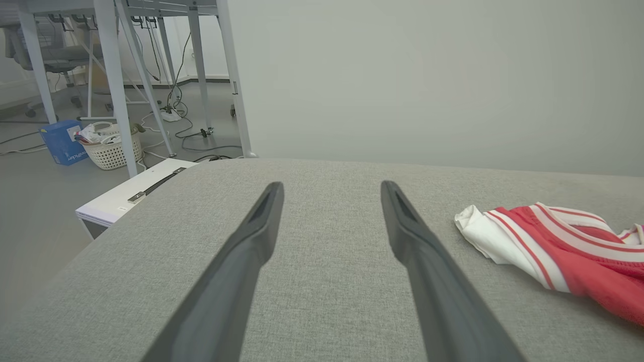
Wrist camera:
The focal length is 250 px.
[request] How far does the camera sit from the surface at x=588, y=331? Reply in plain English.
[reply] Around 0.189 metres.
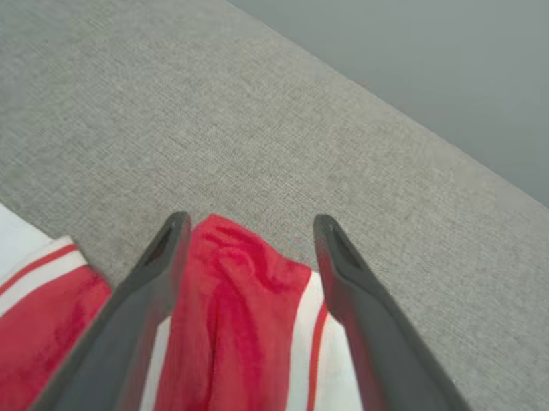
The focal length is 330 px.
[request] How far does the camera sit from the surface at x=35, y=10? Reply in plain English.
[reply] Around 0.166 metres.
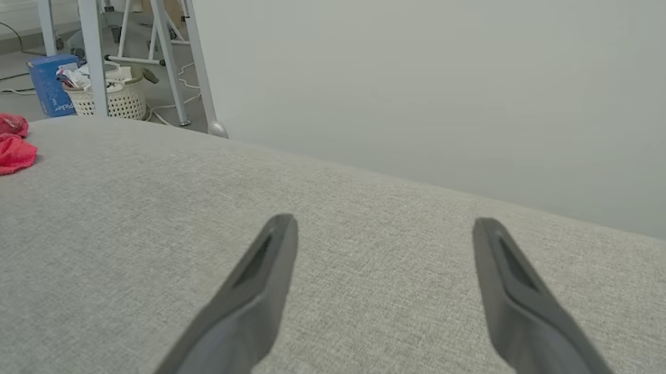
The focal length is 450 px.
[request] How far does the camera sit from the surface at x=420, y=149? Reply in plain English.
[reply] Around 0.575 metres.
